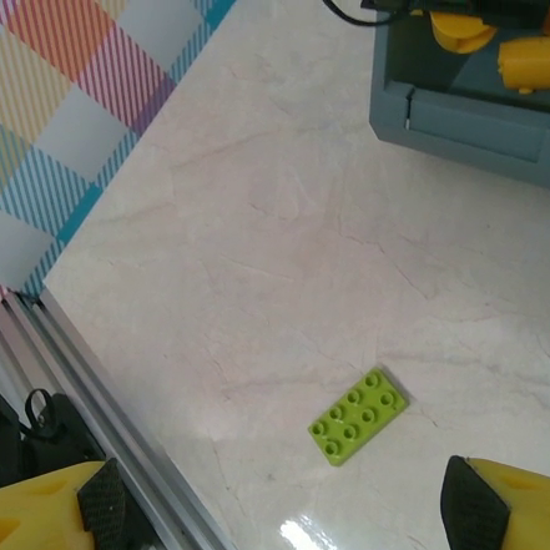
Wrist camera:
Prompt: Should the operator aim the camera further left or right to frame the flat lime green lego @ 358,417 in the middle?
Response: right

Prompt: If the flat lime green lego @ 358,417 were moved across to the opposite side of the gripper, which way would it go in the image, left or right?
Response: left

